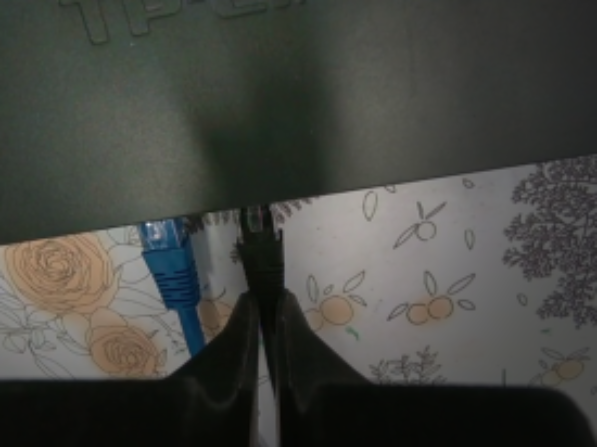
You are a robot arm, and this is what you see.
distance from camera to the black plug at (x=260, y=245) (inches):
5.2
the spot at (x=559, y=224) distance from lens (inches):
5.9
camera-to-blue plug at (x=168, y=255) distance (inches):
5.3
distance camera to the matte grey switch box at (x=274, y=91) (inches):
4.1
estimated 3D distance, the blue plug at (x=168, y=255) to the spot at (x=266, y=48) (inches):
2.6
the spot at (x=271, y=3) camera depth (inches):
3.8
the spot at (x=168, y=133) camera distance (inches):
4.2
